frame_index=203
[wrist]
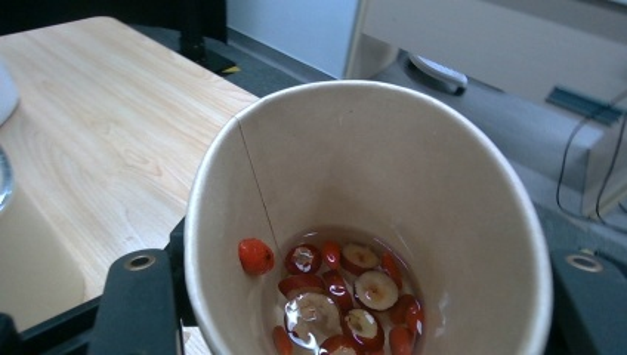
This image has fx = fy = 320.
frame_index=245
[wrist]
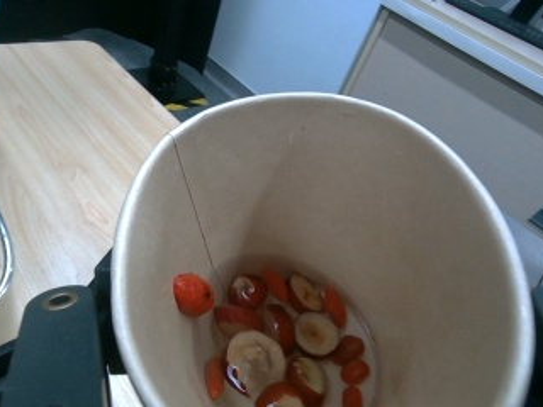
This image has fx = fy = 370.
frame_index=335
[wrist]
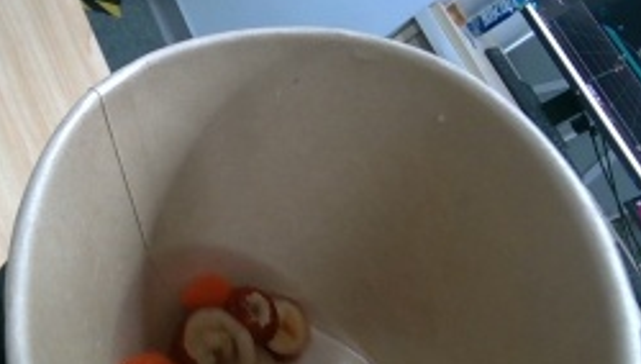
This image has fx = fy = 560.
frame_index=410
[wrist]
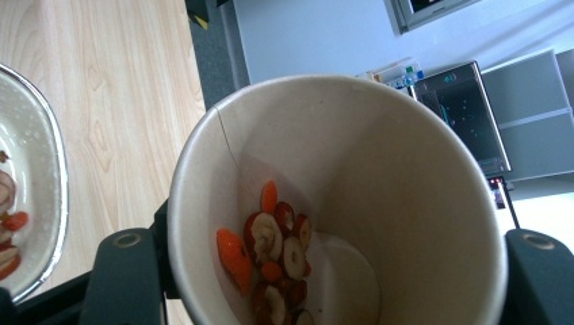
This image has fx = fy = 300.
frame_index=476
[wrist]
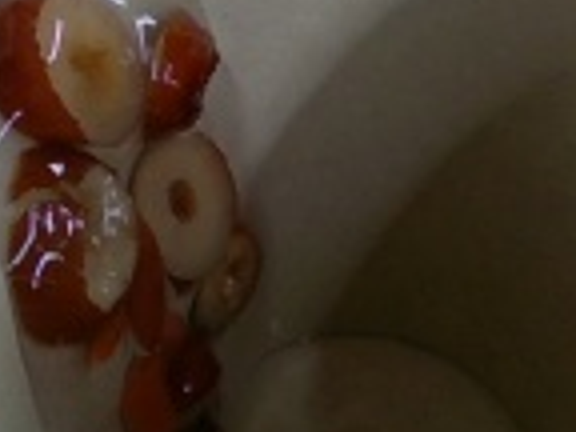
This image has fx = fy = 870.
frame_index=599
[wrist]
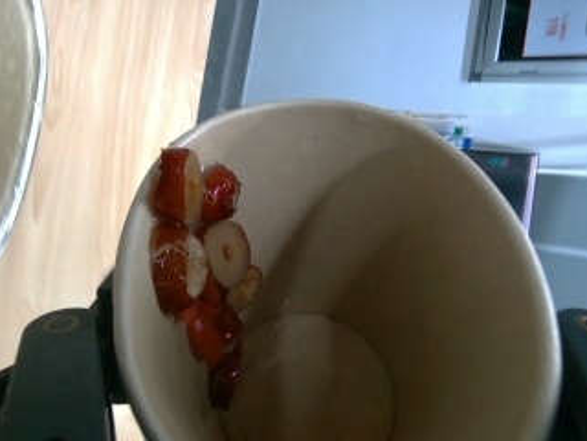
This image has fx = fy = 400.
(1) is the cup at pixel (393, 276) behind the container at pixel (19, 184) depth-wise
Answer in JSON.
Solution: {"value": false}
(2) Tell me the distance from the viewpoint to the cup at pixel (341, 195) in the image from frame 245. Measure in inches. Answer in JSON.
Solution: {"value_in": 4.6}
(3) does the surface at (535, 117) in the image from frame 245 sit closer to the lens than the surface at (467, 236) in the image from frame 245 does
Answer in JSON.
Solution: {"value": false}
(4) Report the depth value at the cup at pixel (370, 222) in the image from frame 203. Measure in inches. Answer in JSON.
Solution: {"value_in": 5.6}
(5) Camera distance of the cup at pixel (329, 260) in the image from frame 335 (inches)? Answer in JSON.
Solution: {"value_in": 5.3}
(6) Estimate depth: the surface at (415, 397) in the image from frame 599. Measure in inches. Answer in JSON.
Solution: {"value_in": 4.3}
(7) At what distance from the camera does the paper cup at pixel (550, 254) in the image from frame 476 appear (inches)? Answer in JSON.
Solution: {"value_in": 4.6}
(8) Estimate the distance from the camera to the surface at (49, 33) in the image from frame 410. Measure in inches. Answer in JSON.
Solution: {"value_in": 12.6}
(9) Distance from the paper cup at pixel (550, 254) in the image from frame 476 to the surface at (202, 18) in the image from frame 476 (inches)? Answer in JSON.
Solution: {"value_in": 2.2}
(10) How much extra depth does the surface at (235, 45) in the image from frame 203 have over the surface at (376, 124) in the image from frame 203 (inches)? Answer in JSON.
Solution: {"value_in": 69.3}
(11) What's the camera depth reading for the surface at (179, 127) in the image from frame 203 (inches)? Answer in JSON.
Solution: {"value_in": 15.7}
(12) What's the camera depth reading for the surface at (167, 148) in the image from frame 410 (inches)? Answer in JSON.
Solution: {"value_in": 16.5}
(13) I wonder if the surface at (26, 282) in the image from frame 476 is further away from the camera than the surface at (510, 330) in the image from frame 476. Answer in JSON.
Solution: {"value": false}
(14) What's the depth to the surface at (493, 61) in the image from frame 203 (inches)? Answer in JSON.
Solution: {"value_in": 45.8}
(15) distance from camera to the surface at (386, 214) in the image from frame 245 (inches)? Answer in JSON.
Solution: {"value_in": 4.1}
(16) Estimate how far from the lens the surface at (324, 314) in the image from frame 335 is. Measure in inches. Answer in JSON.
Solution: {"value_in": 5.8}
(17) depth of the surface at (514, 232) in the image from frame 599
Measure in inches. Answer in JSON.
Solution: {"value_in": 3.1}
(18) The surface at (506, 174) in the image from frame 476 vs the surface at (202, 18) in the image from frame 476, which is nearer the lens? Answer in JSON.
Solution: {"value": "surface at (202, 18) in the image from frame 476"}
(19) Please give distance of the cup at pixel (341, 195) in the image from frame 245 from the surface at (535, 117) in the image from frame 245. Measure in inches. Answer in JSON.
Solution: {"value_in": 49.3}
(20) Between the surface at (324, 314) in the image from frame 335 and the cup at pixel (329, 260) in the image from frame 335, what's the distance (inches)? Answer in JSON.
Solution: {"value_in": 0.8}
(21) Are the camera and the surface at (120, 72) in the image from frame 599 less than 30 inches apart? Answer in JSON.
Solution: {"value": true}
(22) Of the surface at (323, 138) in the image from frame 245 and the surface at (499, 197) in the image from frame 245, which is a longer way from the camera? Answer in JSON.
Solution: {"value": "surface at (499, 197) in the image from frame 245"}
